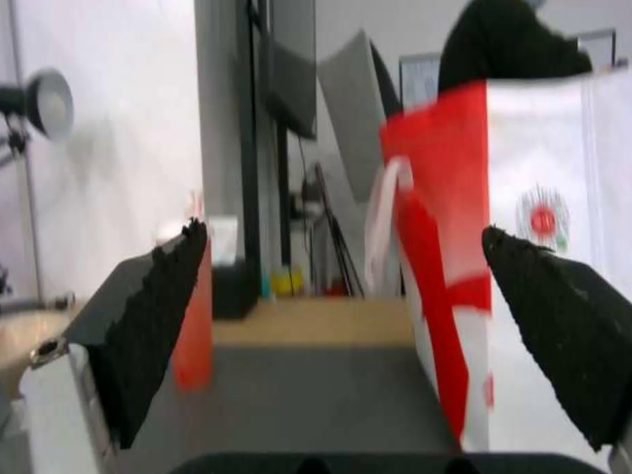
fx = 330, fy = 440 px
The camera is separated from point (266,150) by 1478 millimeters.
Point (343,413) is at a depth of 447 millimeters.
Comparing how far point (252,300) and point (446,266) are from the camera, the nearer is point (446,266).
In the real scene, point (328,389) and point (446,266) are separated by 252 millimeters, point to point.
